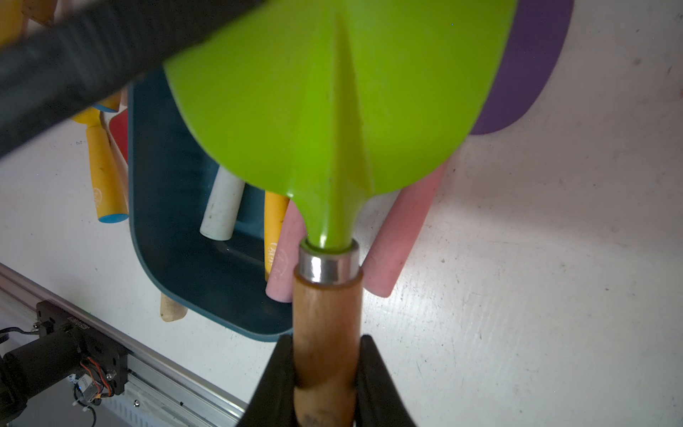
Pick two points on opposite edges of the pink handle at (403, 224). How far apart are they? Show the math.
Real size ≈ 2.3 cm
Endpoints: (386, 216), (419, 231)
Size in the image = √((419 − 386)² + (231 − 216)²) = 36 px
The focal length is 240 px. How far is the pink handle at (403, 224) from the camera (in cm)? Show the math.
Distance = focal length × real size / size in the image = 240 × 2.3 / 36 = 15.3 cm
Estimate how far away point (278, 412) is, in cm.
6.0
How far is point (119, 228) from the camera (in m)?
0.299
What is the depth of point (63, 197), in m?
0.329
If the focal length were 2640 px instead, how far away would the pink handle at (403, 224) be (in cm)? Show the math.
Distance = focal length × real size / size in the image = 2640 × 2.3 / 36 = 168.7 cm
